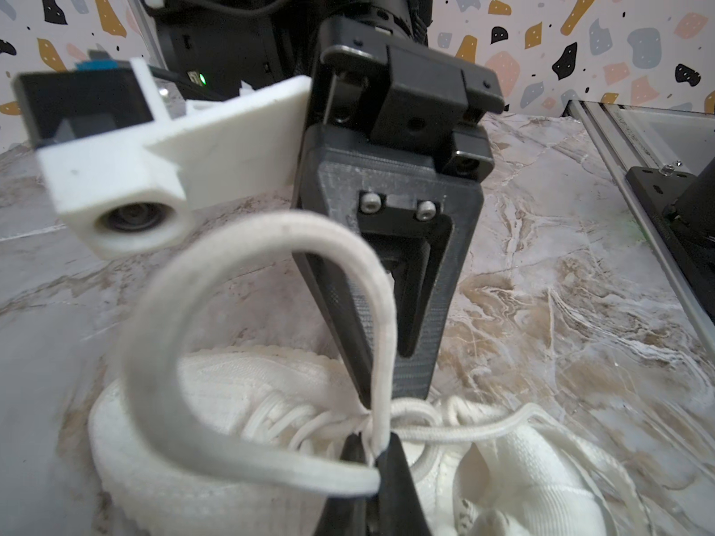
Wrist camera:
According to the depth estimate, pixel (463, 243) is 108 millimetres from the camera.
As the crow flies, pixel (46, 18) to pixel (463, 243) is 653 millimetres.
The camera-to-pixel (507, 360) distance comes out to 194 millimetres.
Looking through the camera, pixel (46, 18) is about 448 millimetres away.
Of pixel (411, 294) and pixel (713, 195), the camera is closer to pixel (411, 294).
